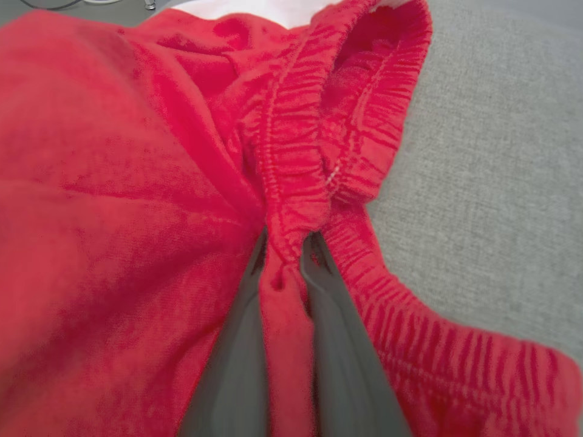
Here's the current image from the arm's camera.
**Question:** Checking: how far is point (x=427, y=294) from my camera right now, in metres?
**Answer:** 0.094m.

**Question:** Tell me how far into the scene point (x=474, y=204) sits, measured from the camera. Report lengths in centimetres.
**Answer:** 10.4cm.

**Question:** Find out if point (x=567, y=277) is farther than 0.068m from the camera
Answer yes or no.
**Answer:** Yes.

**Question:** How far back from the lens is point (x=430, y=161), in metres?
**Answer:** 0.113m.

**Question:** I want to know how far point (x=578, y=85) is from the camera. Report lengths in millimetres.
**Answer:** 127mm.

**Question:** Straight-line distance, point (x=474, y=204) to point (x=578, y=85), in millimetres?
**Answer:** 91mm.

